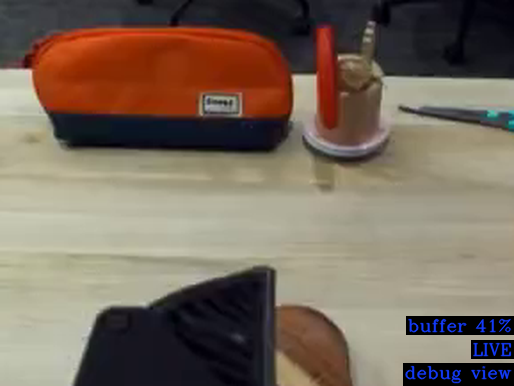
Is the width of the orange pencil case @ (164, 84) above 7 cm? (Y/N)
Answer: Y
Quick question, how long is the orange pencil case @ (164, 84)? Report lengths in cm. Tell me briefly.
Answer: 23.4 cm end to end.
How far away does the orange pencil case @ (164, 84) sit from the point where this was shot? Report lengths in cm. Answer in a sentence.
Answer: It's roughly 57.5 cm from the lens.
